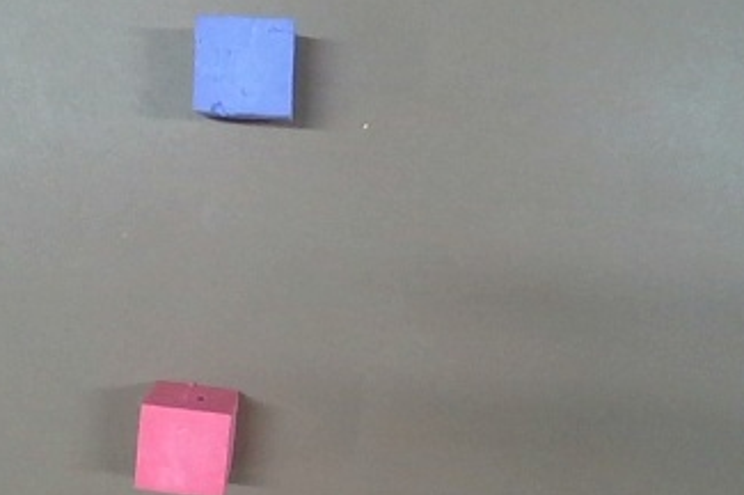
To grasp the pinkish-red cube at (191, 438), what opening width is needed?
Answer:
Probably around 6.6 cm.
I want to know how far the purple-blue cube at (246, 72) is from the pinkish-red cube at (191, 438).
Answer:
Best guess: 23.8 cm.
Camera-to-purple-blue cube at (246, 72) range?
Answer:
About 54.8 cm from the camera.
